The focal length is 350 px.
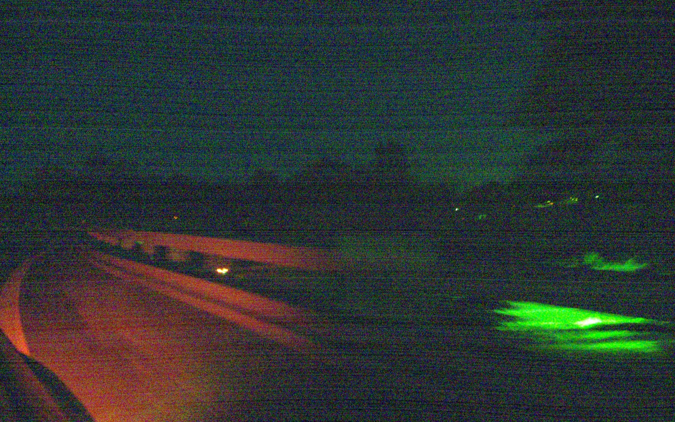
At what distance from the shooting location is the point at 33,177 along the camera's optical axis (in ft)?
204

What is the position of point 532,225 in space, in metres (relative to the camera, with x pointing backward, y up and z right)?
(-10.09, -0.45, 5.77)

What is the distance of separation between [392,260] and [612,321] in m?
6.71

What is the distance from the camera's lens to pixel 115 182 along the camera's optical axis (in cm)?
7838

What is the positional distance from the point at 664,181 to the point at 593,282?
69.1ft

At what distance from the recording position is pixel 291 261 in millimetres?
53274

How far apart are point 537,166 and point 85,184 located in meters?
89.1

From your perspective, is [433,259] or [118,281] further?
[433,259]

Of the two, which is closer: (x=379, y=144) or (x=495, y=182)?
(x=495, y=182)

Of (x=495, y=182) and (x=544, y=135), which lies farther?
(x=495, y=182)

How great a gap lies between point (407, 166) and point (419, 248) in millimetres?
58538

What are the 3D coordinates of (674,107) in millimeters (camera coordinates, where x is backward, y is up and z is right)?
(-7059, 2003, 6884)

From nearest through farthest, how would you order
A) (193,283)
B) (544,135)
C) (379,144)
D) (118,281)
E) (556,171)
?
(118,281) → (556,171) → (544,135) → (193,283) → (379,144)

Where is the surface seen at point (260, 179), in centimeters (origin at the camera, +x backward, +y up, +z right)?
(-7054, 595, -1439)

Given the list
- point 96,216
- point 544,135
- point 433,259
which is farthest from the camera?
point 96,216

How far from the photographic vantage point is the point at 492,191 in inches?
2091

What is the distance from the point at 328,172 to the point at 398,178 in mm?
13508

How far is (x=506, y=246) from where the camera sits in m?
8.92

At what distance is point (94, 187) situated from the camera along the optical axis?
73.2m

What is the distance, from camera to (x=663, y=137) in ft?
33.8

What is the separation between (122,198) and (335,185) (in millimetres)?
43426

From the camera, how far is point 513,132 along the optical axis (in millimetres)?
11447

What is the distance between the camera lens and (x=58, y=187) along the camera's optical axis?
64.5 meters
